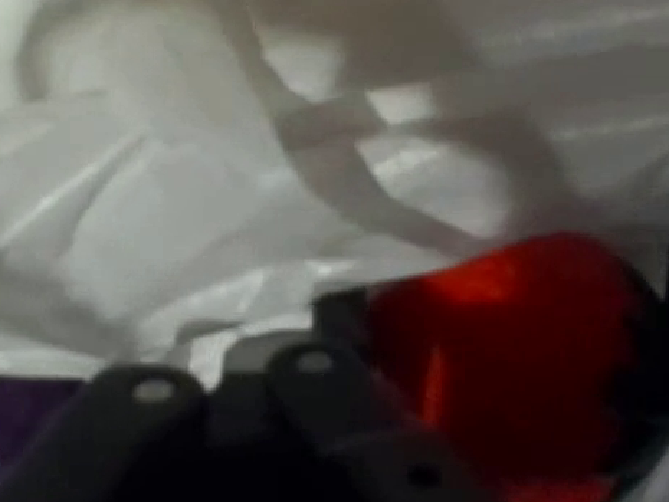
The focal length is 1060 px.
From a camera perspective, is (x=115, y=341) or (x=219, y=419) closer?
(x=219, y=419)

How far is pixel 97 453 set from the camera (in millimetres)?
108

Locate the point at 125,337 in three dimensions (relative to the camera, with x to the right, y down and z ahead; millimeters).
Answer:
(-29, 12, 147)

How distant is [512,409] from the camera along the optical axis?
15.2cm

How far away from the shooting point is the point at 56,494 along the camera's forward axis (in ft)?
0.335

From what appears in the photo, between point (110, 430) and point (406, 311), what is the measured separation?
0.054 meters

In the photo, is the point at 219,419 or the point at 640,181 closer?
the point at 219,419

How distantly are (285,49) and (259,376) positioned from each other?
0.150 ft

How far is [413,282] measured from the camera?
15.2 cm

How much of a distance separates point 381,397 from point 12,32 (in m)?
0.079

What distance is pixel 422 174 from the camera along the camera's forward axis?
143mm

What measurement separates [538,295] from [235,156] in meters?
0.048

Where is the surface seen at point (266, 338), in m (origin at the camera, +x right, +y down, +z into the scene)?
(-0.009, 0.011, 0.140)

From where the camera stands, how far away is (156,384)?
0.389 ft

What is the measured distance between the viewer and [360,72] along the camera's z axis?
0.145 meters

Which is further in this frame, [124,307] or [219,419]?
[124,307]

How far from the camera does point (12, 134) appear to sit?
0.474 feet

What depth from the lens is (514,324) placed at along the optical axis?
151 mm

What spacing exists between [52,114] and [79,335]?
31mm

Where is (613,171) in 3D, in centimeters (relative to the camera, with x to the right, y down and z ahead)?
(3.9, -1.1, 14.7)

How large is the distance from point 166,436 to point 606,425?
0.071 metres
